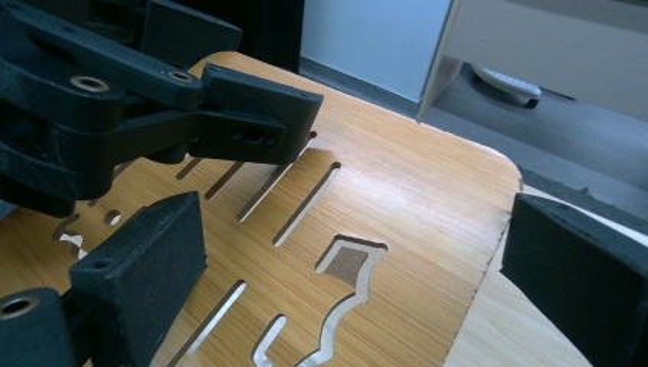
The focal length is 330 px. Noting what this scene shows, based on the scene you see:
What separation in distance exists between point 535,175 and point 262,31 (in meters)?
1.32

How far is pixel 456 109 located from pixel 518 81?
38.7 centimetres

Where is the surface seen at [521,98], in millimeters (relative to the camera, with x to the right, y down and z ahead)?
(1120, -476, 1855)

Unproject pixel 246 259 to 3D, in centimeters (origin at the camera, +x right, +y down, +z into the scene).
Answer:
(-2.0, 2.0, 8.7)

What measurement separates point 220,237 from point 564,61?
4.990 feet

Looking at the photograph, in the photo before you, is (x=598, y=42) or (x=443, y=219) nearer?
(x=443, y=219)

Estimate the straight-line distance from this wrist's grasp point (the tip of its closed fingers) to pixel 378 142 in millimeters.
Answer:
24

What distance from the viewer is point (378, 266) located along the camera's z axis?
81mm

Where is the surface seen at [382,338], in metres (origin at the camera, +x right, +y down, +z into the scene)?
(0.013, 0.035, 0.073)

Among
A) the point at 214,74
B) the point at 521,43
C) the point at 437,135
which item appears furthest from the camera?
the point at 521,43

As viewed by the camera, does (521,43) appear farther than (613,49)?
Yes

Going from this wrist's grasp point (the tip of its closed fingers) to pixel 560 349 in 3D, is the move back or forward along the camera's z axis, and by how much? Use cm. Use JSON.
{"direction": "forward", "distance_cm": 20.4}

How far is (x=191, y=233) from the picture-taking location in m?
0.07

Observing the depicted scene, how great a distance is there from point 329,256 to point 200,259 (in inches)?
1.25

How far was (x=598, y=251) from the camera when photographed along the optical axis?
0.200ft

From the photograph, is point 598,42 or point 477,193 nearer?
point 477,193

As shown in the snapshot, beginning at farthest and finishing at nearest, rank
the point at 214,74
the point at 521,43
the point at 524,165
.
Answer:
1. the point at 524,165
2. the point at 521,43
3. the point at 214,74

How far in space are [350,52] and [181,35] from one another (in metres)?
1.65

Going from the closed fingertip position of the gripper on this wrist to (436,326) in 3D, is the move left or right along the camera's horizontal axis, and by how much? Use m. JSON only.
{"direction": "right", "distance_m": 0.016}

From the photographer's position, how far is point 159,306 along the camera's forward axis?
0.209 ft

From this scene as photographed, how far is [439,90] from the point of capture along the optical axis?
5.713 feet

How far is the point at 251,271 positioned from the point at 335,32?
1750mm

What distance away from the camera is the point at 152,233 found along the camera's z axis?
6.2cm

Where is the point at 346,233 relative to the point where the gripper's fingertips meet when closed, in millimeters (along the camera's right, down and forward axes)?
(-3, 6, -26)

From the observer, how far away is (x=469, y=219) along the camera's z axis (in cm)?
8.4

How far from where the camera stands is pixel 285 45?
1497 millimetres

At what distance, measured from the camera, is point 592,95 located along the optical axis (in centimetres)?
122.3
